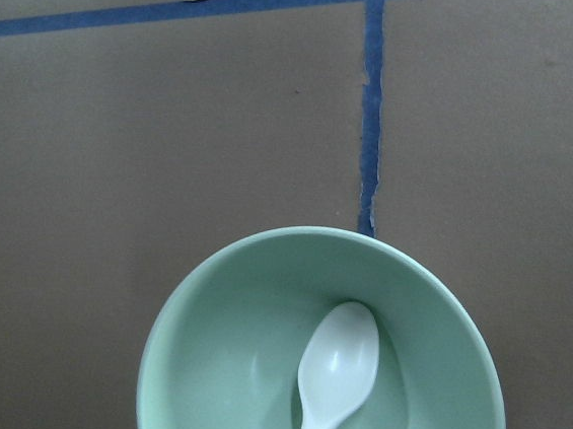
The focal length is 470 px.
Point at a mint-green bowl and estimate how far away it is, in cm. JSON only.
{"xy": [219, 412], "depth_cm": 21.3}
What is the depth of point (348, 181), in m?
0.23
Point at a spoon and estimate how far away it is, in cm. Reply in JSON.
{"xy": [339, 364], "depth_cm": 20.8}
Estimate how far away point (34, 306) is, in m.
0.26
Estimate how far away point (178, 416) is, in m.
0.20
